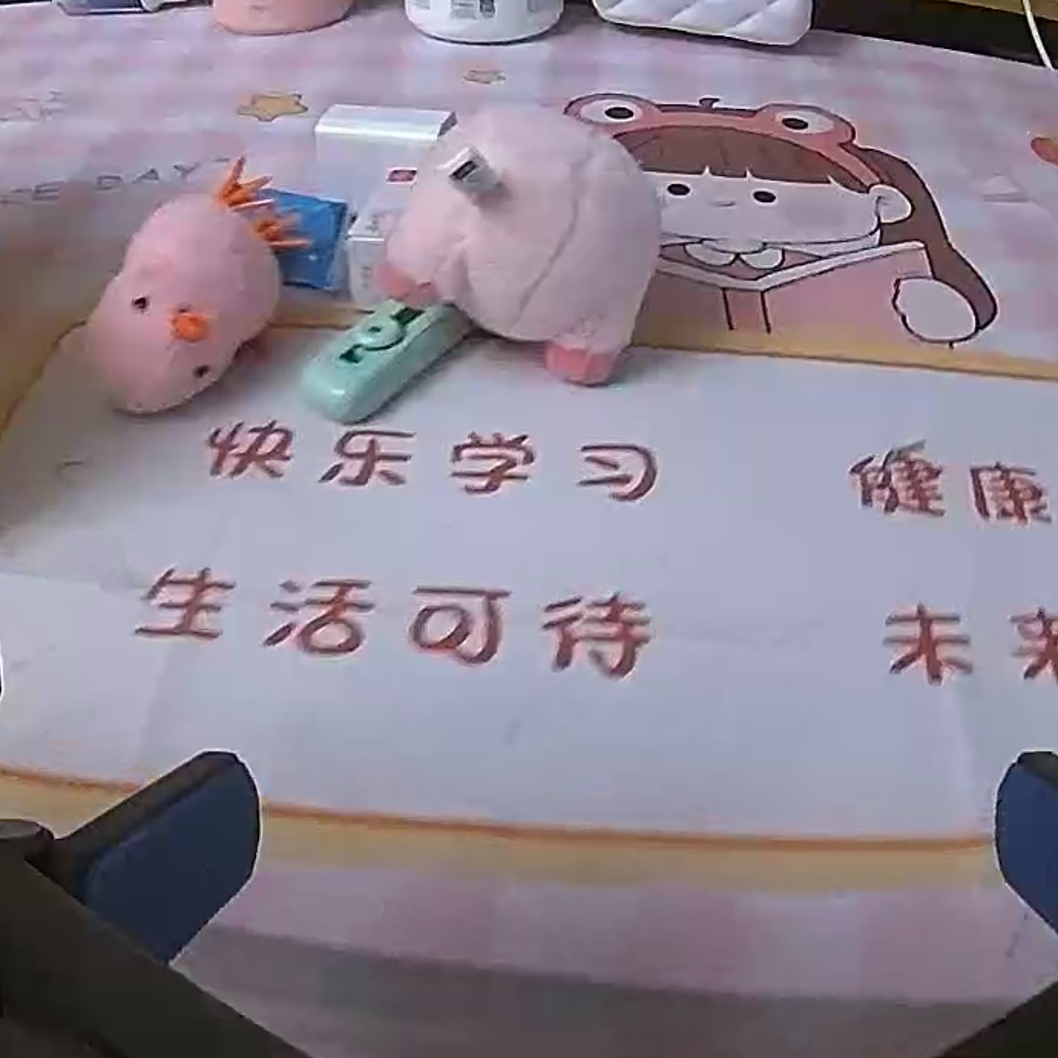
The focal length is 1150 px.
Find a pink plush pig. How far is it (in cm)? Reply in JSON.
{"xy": [529, 223], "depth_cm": 32.1}
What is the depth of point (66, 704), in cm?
26.3
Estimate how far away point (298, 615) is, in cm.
29.1
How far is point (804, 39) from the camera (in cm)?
64.0
